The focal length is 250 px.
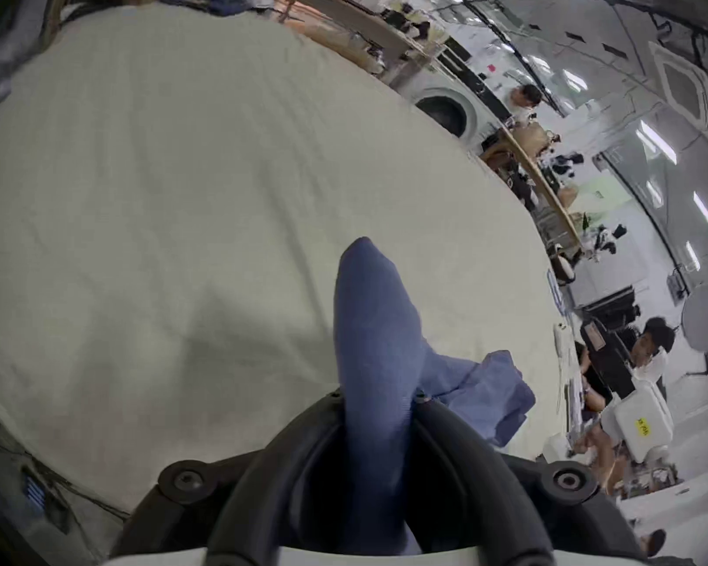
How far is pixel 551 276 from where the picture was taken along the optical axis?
2.851ft

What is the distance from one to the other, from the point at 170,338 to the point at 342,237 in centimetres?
21.4

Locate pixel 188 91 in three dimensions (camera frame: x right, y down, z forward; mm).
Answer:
(-250, -272, 238)

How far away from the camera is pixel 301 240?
0.868 feet

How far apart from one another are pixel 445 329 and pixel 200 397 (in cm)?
30.7

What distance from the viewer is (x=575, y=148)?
3.804 m

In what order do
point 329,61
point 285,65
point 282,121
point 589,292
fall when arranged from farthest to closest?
1. point 589,292
2. point 329,61
3. point 285,65
4. point 282,121

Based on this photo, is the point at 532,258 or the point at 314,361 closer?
the point at 314,361

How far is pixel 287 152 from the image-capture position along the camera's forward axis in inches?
11.89

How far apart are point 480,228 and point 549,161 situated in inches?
182.18

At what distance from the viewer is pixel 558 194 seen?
188.4cm

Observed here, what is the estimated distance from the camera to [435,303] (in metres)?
0.347

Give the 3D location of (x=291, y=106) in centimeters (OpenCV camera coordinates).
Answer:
(-11.4, -29.8, 34.8)

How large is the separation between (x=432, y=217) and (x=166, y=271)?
1.391 ft

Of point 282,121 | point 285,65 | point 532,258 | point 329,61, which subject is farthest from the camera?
point 532,258

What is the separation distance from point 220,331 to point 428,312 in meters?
0.256

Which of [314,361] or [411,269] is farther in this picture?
[411,269]

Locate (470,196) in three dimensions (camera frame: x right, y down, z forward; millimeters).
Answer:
(331, -250, 633)

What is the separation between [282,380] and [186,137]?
291 millimetres

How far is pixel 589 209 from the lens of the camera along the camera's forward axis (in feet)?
10.338

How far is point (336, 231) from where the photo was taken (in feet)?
0.978

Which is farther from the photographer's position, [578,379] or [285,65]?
[578,379]

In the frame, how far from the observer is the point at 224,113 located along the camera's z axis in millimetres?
263
